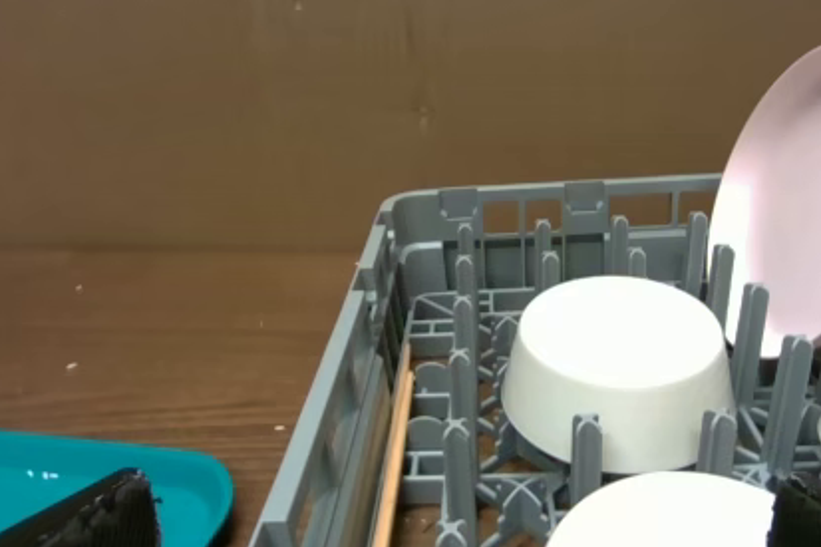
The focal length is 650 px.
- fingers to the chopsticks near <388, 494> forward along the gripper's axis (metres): 0.167
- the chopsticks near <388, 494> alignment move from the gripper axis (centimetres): 3.7 to the left, 15.7 down
